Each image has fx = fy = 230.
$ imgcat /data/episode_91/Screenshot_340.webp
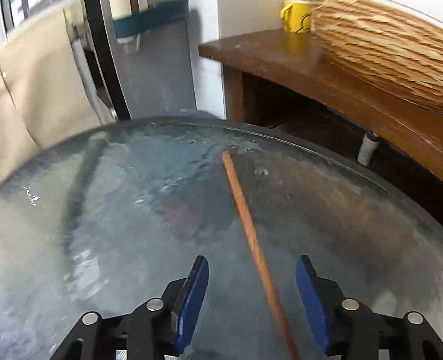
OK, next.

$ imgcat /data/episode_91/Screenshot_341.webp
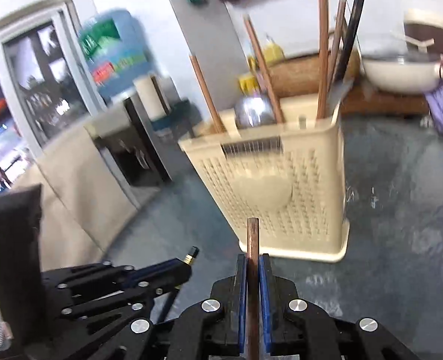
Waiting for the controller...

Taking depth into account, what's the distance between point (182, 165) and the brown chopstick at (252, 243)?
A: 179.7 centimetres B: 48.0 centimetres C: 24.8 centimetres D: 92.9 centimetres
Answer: D
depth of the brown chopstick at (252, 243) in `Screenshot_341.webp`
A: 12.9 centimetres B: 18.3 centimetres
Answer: A
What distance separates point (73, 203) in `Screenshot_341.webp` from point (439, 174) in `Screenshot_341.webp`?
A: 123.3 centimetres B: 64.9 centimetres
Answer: A
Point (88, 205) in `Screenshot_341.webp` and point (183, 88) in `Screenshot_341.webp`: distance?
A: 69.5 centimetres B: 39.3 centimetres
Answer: A
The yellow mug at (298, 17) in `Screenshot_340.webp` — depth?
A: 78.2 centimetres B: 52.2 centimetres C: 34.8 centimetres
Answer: B
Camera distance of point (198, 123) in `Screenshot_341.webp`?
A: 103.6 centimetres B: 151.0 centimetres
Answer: A
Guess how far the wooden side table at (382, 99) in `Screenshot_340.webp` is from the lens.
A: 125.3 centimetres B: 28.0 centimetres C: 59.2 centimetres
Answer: B
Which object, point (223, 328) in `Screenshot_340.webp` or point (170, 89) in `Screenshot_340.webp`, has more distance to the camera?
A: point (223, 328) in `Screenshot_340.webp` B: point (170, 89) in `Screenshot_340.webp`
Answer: B
